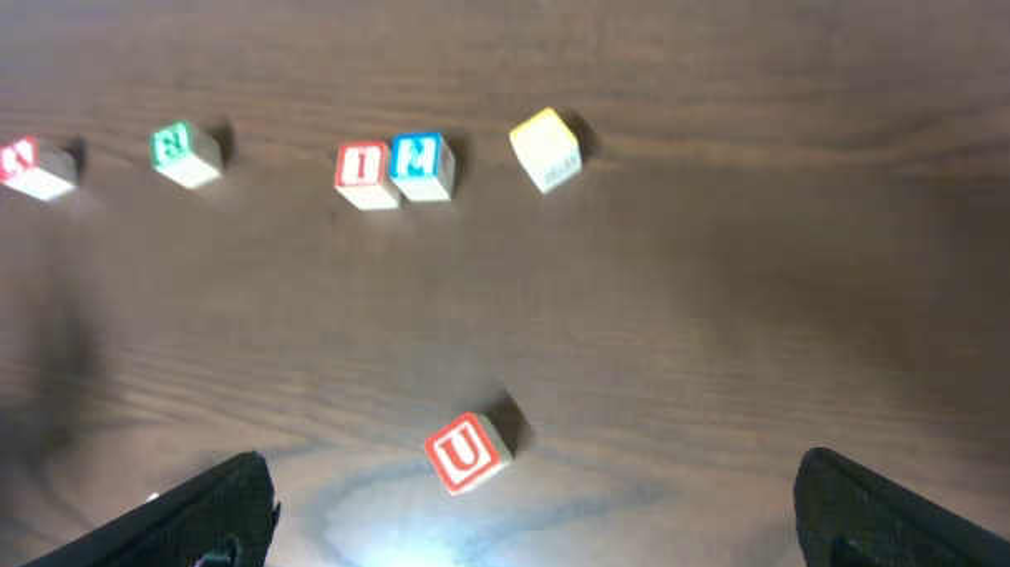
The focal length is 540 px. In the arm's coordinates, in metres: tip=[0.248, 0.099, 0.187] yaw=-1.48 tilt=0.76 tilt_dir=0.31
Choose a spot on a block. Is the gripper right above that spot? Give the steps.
Block: pixel (470, 456)
Where the gripper would land: (603, 475)
Error right in the image: about -0.062 m
Error up in the image: about 0.009 m
Image right, in the arm's axes = (cos(yaw), sin(yaw)) = (cos(-1.48), sin(-1.48)) = (0.091, -0.996)
Image up, in the arm's axes = (-sin(yaw), cos(yaw)) = (0.996, 0.091)
Move = error right * image right + error up * image up = -0.062 * (0.091, -0.996) + 0.009 * (0.996, 0.091) = (0.003, 0.063) m
Target = tip + move = (0.248, 0.099) + (0.003, 0.063) = (0.251, 0.162) m
Distance to move = sqrt(0.003^2 + 0.063^2) = 0.063 m
Lined up (within 0.02 m)? 0.063 >= 0.02, so no
